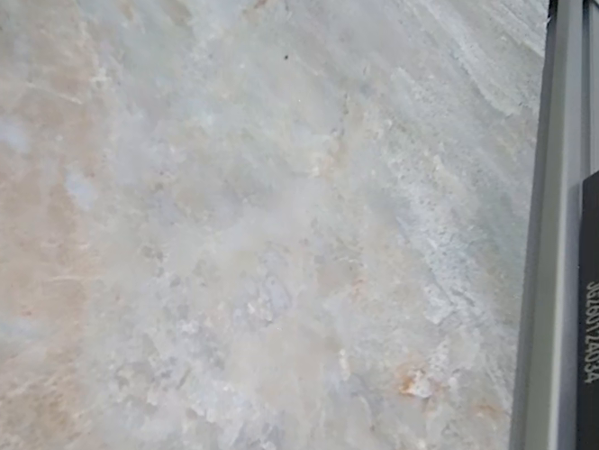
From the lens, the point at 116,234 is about 128 millimeters away.
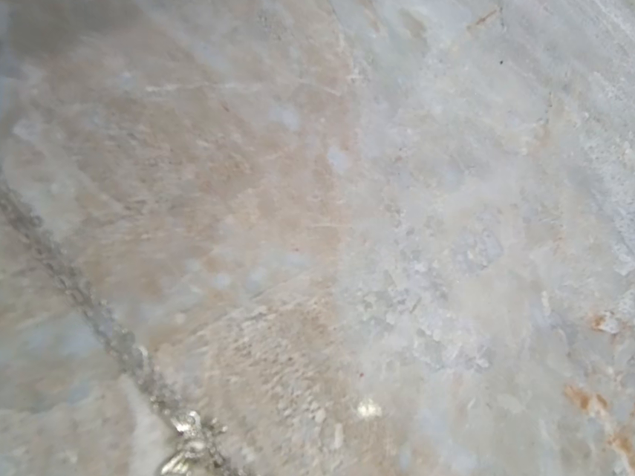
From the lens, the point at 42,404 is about 94 millimeters away.
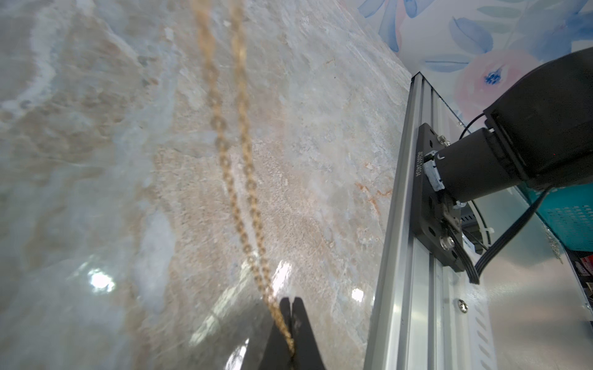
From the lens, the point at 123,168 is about 91 millimeters away.
